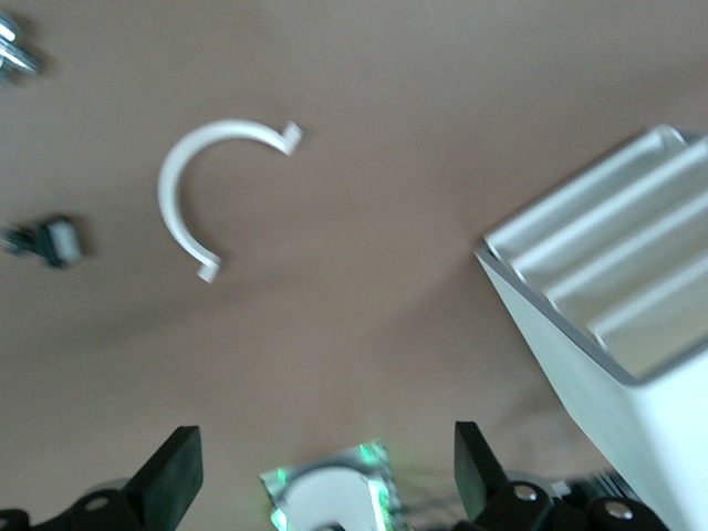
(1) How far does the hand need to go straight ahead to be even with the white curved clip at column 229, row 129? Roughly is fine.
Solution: 29 cm
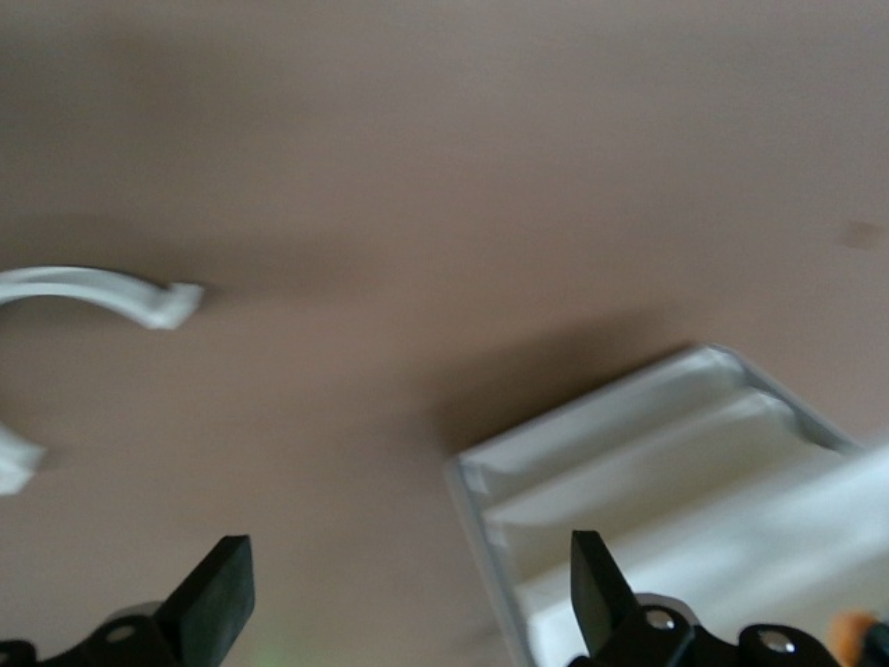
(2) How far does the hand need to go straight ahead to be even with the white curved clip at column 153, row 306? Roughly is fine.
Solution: 18 cm
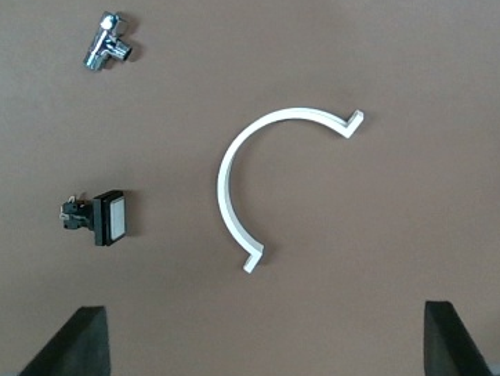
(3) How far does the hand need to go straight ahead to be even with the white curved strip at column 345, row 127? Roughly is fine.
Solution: 37 cm
